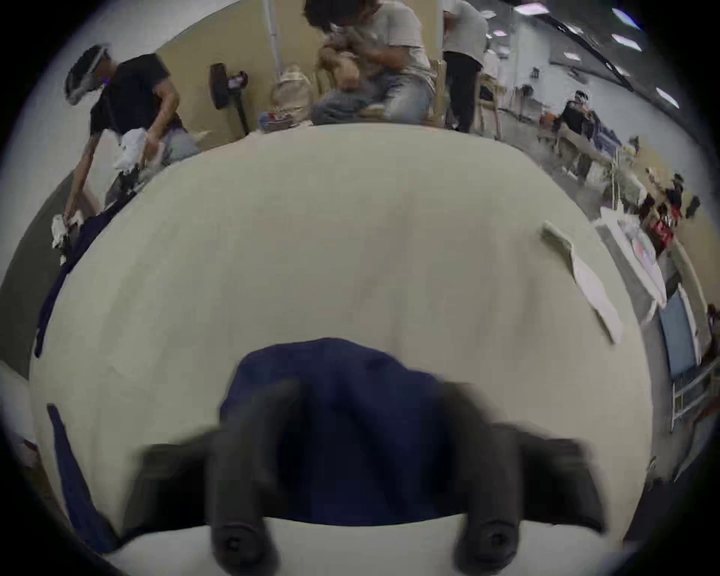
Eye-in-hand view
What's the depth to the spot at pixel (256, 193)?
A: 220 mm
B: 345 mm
A
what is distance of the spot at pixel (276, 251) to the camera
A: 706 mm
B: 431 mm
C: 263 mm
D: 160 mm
D
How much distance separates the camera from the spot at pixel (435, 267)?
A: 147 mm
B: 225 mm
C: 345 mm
A
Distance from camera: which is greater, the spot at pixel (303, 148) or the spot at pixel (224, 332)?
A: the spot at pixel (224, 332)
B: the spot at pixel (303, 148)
B
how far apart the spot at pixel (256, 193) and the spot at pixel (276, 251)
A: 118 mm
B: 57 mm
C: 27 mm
A
